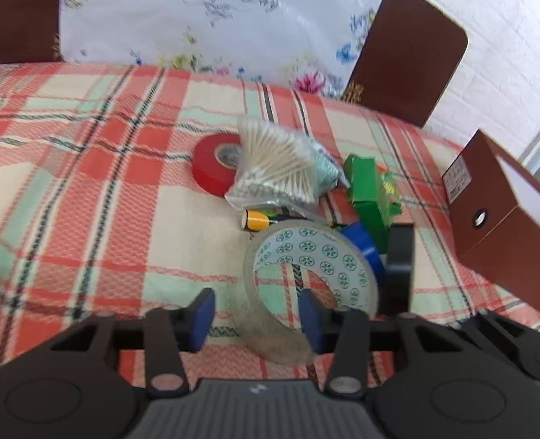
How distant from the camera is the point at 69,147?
0.227 m

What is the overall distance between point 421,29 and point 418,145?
206mm

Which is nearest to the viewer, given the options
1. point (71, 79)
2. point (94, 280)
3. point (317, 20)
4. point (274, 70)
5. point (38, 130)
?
point (94, 280)

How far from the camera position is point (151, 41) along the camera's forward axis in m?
0.361

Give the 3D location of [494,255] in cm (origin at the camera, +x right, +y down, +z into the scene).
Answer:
(26.1, 4.0, 27.8)

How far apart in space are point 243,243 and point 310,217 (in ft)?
0.193

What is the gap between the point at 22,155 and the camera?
0.661 feet

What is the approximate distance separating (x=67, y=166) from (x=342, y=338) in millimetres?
250

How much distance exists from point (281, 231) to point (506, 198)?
0.257m

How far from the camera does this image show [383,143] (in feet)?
1.367

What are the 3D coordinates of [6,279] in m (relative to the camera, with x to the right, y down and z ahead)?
(-0.175, 0.040, 0.141)

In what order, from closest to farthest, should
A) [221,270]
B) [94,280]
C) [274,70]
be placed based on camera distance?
[94,280]
[221,270]
[274,70]

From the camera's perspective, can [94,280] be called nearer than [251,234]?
Yes

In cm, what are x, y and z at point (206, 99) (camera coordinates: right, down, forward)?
(-7.6, -14.6, 34.1)

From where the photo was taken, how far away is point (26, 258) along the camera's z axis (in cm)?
15.7

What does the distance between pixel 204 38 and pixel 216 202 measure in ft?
0.936

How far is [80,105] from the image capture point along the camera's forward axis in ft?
0.885

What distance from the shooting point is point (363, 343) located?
0.078m

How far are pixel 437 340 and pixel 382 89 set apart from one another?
0.503 m

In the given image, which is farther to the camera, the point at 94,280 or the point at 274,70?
the point at 274,70

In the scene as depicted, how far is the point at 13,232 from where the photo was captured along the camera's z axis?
0.160 meters

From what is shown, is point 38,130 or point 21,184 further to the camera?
point 38,130

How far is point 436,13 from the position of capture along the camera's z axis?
364 mm
